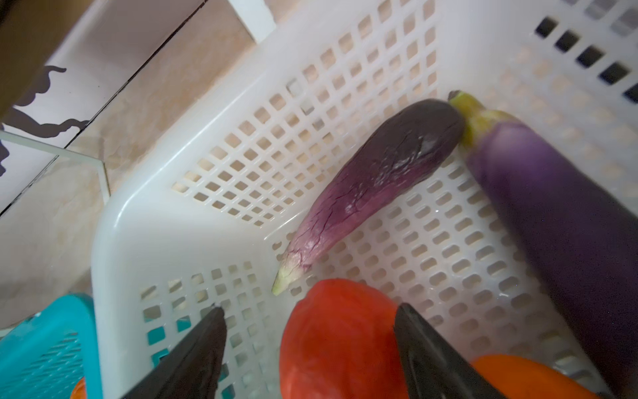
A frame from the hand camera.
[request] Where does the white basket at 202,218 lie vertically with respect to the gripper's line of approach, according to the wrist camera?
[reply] Up by 0.2 inches.
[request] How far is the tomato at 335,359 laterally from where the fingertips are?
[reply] Right by 0.4 inches.
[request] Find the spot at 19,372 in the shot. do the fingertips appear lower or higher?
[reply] Higher.
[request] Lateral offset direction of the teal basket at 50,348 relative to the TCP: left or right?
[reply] Left.
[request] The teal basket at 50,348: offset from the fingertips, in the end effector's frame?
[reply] Left by 6.5 inches, down by 2.4 inches and forward by 1.0 inches.
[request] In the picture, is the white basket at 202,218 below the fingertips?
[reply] No.
